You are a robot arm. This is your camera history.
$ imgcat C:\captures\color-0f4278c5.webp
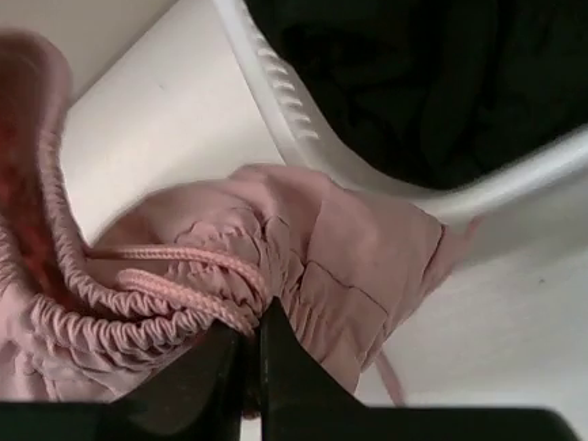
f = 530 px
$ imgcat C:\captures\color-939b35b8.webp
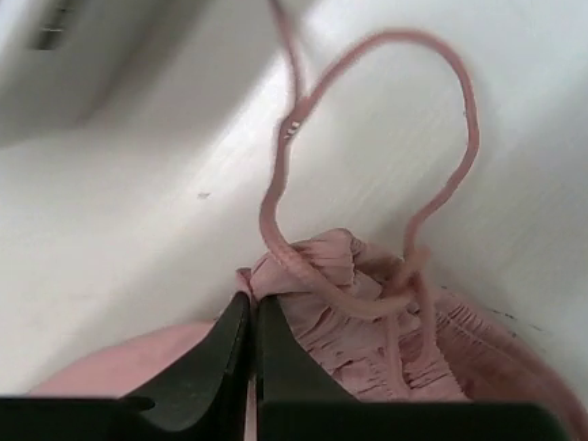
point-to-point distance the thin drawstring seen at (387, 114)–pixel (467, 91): 3.9 cm
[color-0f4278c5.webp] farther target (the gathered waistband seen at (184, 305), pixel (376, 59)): pixel (376, 59)
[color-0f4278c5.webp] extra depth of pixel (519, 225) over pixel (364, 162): 6.9 cm
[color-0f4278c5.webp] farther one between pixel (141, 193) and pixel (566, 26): pixel (141, 193)
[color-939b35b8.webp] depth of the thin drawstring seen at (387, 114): 26.6 cm
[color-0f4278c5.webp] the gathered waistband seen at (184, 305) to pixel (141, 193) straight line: 48.6 cm
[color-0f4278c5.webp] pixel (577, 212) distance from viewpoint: 36.2 cm
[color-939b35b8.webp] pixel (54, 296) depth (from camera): 32.1 cm
